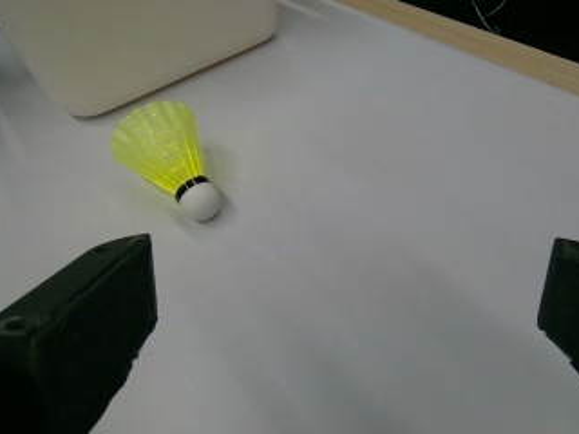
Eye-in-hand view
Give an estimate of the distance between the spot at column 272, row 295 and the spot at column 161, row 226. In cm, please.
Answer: 9.9
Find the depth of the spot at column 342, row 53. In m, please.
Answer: 0.409
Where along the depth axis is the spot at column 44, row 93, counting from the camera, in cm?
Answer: 41.2
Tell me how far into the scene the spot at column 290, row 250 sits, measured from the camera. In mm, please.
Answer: 253
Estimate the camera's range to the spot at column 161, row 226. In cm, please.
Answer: 27.8
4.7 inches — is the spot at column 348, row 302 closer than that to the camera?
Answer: No
